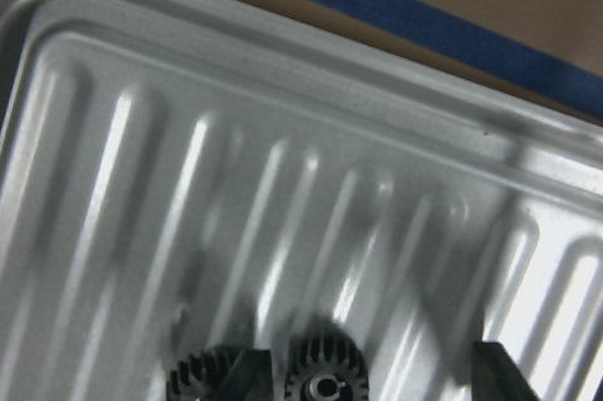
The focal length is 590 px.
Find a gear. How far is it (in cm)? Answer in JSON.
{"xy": [325, 383], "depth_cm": 15.1}
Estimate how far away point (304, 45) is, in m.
0.141
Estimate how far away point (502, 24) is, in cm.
14.9
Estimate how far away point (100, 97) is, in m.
0.149
